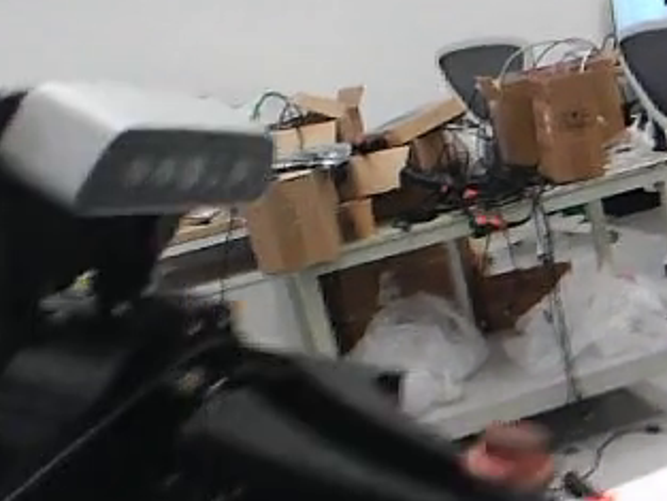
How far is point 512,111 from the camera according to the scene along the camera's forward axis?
243.6 cm

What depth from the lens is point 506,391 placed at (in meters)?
2.455

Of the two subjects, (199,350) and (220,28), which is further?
(220,28)

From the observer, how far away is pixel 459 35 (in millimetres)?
3862

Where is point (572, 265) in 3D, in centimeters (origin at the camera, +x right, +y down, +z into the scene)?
(63.2, 3.8, 271.5)

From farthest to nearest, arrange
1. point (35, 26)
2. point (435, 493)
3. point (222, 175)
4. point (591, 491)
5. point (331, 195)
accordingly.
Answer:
point (35, 26) → point (331, 195) → point (591, 491) → point (222, 175) → point (435, 493)

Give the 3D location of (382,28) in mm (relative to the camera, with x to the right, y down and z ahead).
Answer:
(180, -795, 3801)

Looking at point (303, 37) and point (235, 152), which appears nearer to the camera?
point (235, 152)

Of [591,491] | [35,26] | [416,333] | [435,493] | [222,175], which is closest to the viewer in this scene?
[435,493]

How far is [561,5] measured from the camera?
12.795 ft

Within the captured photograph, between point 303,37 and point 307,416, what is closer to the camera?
point 307,416

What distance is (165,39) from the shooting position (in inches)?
144.68

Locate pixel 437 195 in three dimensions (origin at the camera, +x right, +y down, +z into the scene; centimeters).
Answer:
(23.8, -12.7, 237.8)

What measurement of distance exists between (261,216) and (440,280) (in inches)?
26.81

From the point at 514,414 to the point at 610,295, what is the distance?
0.405m

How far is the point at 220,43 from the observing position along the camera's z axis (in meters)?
3.703

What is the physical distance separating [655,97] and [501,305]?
993 millimetres

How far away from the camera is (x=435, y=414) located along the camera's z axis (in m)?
2.478

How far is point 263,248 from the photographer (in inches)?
89.25

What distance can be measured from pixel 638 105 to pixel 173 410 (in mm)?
3294

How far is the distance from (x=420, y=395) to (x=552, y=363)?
1.096ft

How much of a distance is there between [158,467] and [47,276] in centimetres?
4.5

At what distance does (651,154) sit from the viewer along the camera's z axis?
7.943 feet
